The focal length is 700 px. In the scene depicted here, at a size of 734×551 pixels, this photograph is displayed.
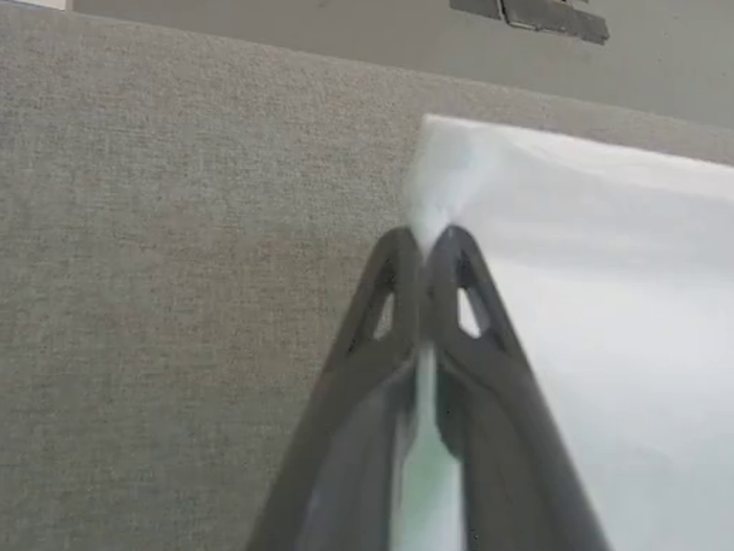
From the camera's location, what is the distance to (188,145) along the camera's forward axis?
0.737ft

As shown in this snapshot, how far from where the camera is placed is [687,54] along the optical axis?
0.970 m

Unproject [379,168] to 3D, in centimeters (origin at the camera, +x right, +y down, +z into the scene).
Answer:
(0.5, -3.9, 24.9)

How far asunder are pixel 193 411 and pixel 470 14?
73.8 cm

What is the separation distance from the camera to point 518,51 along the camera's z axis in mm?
828

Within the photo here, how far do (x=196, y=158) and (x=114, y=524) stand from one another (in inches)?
4.27

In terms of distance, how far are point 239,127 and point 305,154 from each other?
24mm

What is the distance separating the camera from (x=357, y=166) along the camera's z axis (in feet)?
0.807

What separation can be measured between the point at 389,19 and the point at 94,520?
2.268 ft

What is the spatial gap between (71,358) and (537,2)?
83.6 centimetres

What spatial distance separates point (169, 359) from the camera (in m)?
0.197

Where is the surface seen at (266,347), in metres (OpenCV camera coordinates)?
(-0.029, 0.020, 0.208)

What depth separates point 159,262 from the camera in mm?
206

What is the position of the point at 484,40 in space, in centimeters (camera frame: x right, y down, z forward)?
(14.2, -28.6, 81.1)

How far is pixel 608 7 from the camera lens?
3.053ft

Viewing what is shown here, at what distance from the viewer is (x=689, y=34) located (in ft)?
3.244

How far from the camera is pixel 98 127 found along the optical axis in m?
0.216
